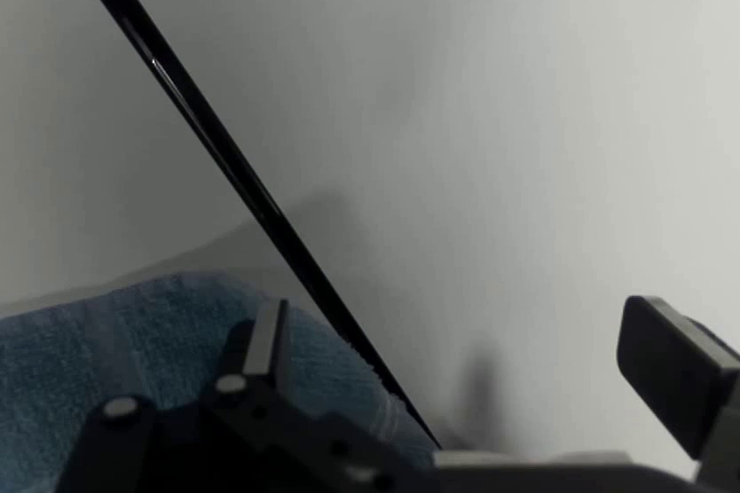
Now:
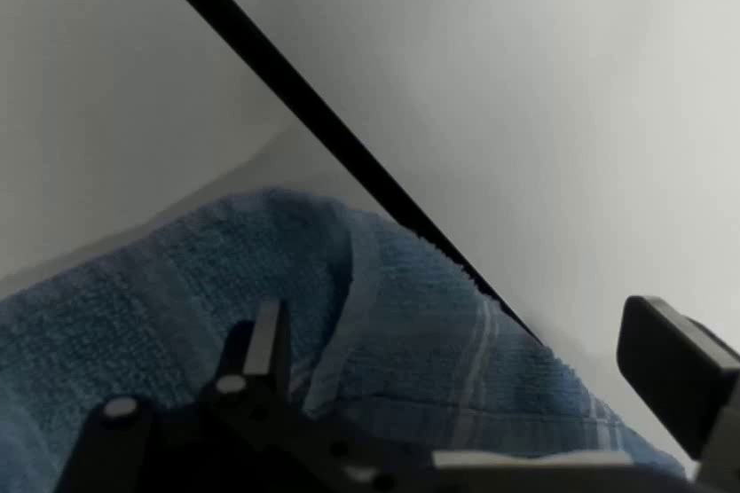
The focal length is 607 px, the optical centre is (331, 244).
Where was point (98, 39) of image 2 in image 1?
[100, 132]
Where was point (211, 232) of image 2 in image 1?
[161, 300]
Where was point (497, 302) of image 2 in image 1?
[403, 403]
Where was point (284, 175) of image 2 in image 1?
[233, 262]
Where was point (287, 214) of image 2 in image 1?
[228, 296]
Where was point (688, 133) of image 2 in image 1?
[605, 284]
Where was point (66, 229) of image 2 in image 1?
[41, 277]
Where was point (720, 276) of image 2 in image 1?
[620, 415]
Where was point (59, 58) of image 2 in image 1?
[65, 142]
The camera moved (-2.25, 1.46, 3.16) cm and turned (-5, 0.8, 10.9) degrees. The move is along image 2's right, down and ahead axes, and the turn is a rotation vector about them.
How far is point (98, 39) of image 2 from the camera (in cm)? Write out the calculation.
In image 1: (100, 132)
Lens distortion: small
Corrected for the turn = (100, 132) rotated by (5, -0.8, -10.9) degrees = (64, 124)
Disparity in y = 124 − 39 = 85 px
Pixels from centre = 124 − 244 = -120 px
Depth = (focal length × move down − pixels from centre × move ahead) / disparity = (607 × 1.46 − (-120) × 3.16) / 85 = (886.22 − (-379.2)) / 85 = 1265.42 / 85 = 14.9 cm
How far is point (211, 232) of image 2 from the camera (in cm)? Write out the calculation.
In image 1: (161, 300)
Lens distortion: small
Corrected for the turn = (161, 300) rotated by (5, -0.8, -10.9) degrees = (162, 279)
Disparity in x = 162 − 211 = -49 px
Pixels from centre = 162 − 331 = -169 px
Depth = (focal length × move right − pixels from centre × move ahead) / disparity = (607 × (-2.25) − (-169) × 3.16) / (-49) = (-1365.75 − (-534.04)) / (-49) = -831.71 / (-49) = 17.0 cm
